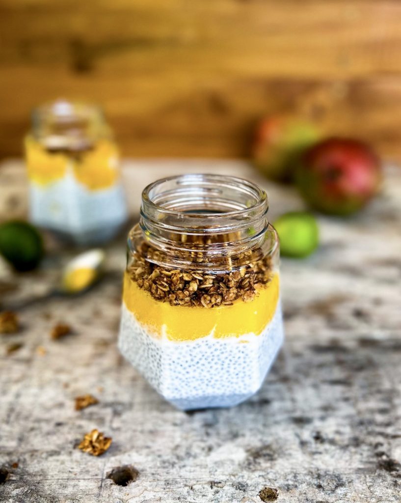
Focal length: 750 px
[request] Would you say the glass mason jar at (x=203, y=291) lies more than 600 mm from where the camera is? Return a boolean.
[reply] false
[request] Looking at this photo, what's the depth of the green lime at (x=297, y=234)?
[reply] Roughly 560 mm from the viewpoint.
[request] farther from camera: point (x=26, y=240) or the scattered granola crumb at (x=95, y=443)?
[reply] Point (x=26, y=240), by depth.
